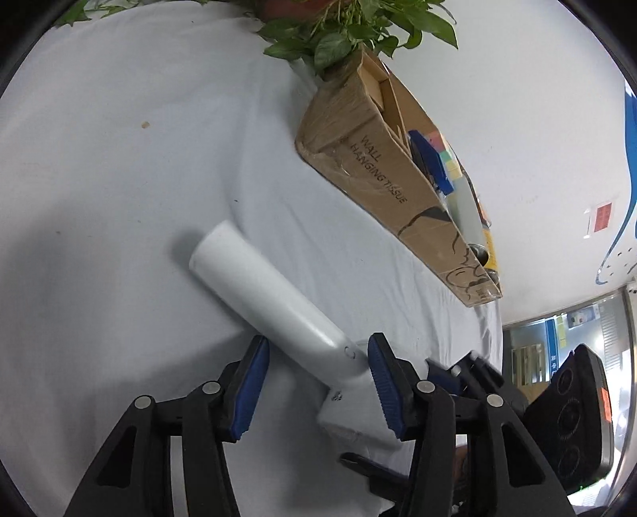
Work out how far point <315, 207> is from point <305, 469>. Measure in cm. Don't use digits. twenty centimetres
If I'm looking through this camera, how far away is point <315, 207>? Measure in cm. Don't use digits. twenty centimetres
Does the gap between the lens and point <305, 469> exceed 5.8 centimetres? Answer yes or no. yes
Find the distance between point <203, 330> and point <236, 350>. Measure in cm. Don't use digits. two centimetres
